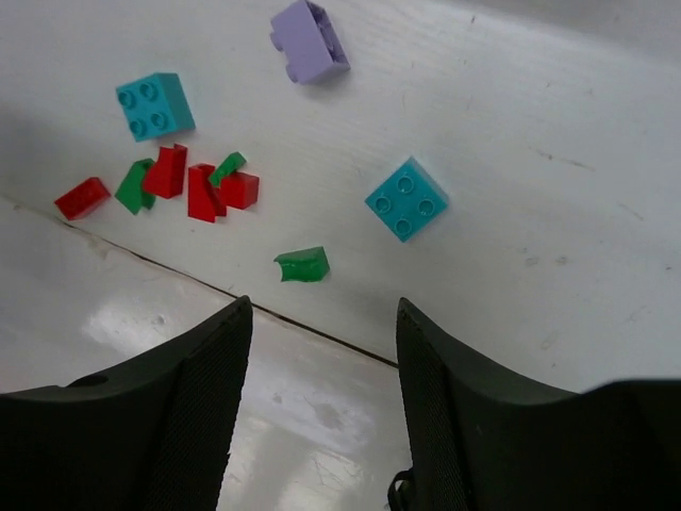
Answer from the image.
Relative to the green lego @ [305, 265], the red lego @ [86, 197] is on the left in the image.
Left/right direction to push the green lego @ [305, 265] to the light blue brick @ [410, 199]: right.
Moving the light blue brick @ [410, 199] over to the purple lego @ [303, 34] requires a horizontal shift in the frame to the left.
